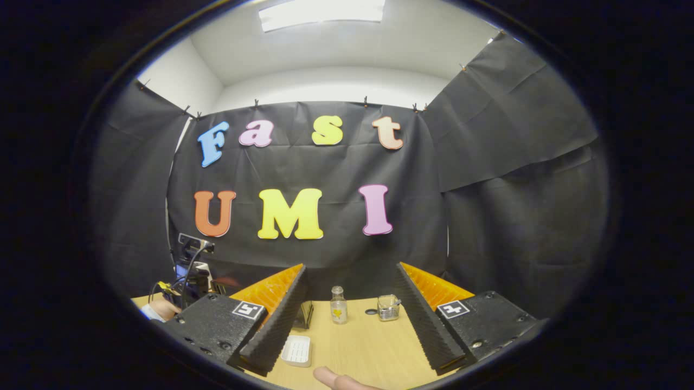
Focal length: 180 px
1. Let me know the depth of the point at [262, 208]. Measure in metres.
0.863 m, roughly.
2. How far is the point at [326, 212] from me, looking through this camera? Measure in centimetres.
It's about 91.0 cm away.
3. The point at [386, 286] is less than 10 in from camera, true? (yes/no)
No
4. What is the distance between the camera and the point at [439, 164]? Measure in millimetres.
Depth: 990 mm.
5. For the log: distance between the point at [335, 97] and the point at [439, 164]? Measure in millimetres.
I'd say 979 mm.
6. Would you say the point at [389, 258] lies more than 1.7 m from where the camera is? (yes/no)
No
